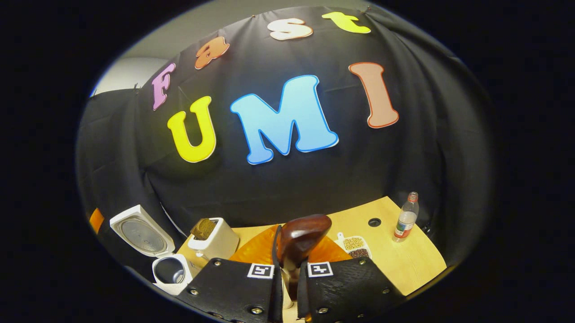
Prompt: How far do you reckon the surface at (296, 225) is from the surface at (289, 176) (mm)? Return JSON.
Response: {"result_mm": 449}

Prompt: What's the distance to the surface at (300, 107) from the camera position (mm)? Return JSON.
Response: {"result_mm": 435}

Prompt: is the camera less than 30 mm away from the dark wooden spoon at (302, 235)
Return JSON.
Response: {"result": false}

Prompt: depth of the surface at (352, 146)
Measure in mm. Return JSON.
Response: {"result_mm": 463}

Prompt: How far is the surface at (289, 176) from where the picture was taken (mm)? Return JSON.
Response: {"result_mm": 525}

Prompt: What's the depth of the surface at (184, 179) in this frame (mm)? Return JSON.
Response: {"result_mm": 574}

